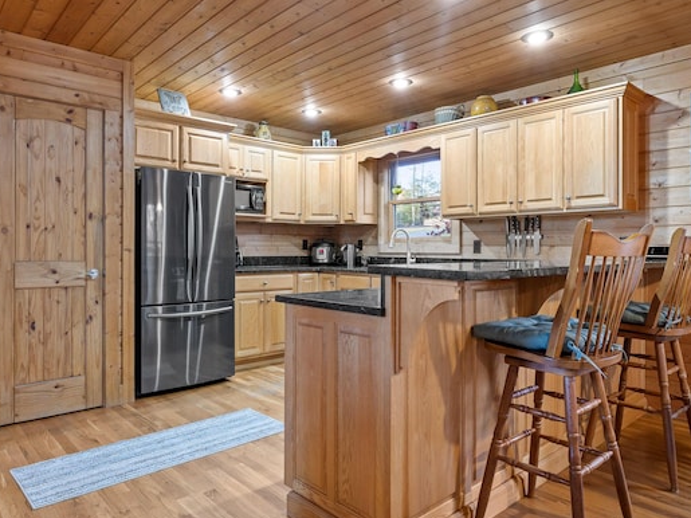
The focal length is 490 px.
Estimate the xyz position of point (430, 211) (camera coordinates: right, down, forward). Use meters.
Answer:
(0.83, -0.47, 4.77)

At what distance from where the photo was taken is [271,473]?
2436 millimetres

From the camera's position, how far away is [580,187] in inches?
129

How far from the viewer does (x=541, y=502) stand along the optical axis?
6.89 feet

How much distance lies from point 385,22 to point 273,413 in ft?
8.40

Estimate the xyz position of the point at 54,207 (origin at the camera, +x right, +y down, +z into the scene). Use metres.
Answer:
(-1.89, -0.34, 3.28)

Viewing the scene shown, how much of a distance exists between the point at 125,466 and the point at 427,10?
2889 mm

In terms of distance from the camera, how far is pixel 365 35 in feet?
10.1

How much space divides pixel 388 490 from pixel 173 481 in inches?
48.7

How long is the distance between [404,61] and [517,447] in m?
2.63

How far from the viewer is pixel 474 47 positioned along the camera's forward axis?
319 centimetres

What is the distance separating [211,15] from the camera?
9.33ft

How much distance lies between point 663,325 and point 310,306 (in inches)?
65.2

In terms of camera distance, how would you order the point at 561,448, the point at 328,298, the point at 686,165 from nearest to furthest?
the point at 328,298 → the point at 561,448 → the point at 686,165

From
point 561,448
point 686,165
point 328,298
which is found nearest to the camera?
point 328,298

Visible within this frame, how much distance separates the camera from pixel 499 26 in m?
2.87

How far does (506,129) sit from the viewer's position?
3687 millimetres

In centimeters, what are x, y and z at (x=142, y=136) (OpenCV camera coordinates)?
(-157, -95, 388)

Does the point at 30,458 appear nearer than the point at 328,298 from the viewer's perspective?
No

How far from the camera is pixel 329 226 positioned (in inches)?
226

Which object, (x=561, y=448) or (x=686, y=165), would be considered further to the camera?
(x=686, y=165)

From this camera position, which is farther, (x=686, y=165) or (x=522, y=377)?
(x=686, y=165)

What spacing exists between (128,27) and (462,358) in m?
2.76
